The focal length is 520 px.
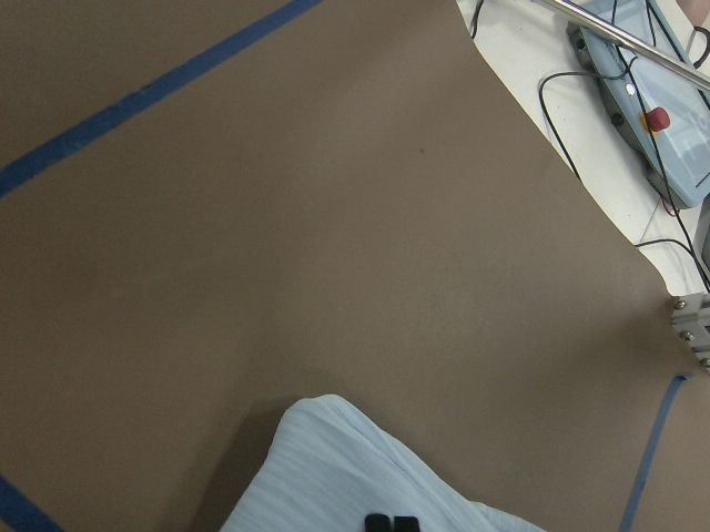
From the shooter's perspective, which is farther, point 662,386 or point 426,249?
point 662,386

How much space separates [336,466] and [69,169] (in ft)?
0.603

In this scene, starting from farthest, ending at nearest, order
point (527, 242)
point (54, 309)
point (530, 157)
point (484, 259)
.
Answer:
point (530, 157) → point (527, 242) → point (484, 259) → point (54, 309)

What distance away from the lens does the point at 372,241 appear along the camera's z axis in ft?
1.008

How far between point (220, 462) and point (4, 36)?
8.58 inches

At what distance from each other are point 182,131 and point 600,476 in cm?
34.3

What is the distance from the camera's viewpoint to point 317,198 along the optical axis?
0.296 meters

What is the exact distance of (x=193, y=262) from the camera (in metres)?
0.250

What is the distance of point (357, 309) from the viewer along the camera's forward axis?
0.949 feet

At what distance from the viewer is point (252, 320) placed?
0.257 metres

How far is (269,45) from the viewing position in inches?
12.04

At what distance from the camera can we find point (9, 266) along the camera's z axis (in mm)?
212

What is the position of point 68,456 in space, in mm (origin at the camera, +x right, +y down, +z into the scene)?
(-115, 75, 205)

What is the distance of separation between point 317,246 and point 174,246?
0.077 metres

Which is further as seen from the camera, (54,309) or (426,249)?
(426,249)

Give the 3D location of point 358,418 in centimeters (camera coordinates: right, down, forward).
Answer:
(0.2, 7.4, 25.6)

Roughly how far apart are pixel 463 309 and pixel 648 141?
478 millimetres

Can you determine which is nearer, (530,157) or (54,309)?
(54,309)

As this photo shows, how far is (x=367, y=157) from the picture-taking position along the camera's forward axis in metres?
0.321

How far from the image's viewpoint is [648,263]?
1.453ft

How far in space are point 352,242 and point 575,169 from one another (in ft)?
1.319

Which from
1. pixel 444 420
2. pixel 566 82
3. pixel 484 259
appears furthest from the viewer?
pixel 566 82

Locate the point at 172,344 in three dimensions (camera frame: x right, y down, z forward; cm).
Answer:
(-8.4, 3.4, 23.6)
